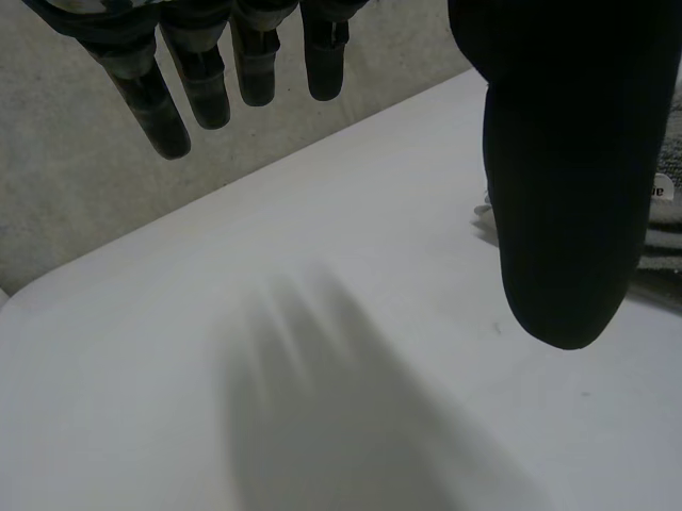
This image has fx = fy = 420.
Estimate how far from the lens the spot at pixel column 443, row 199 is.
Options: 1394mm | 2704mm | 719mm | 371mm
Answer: 371mm
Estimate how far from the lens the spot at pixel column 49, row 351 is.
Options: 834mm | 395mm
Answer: 395mm
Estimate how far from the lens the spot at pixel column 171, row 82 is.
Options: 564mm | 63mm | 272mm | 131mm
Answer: 564mm
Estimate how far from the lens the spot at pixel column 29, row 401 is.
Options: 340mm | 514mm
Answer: 340mm
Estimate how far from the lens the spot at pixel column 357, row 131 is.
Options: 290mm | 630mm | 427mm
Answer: 630mm
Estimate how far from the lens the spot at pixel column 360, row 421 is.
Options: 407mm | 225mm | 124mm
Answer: 225mm
